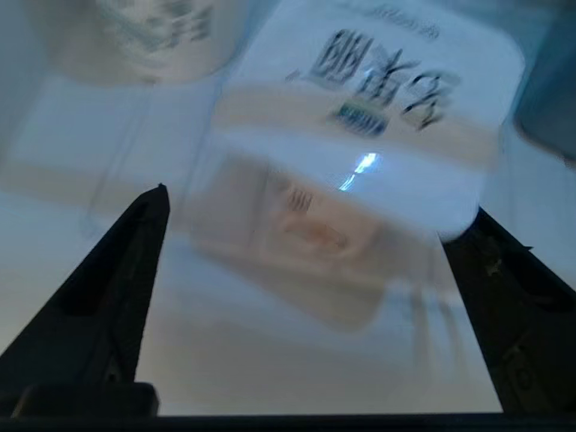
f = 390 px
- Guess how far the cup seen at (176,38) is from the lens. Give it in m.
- 0.14 meters
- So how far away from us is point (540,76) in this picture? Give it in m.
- 0.16 meters
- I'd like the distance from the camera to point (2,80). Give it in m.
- 0.14 meters
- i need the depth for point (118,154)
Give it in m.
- 0.15 meters
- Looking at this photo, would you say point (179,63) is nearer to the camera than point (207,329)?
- nope
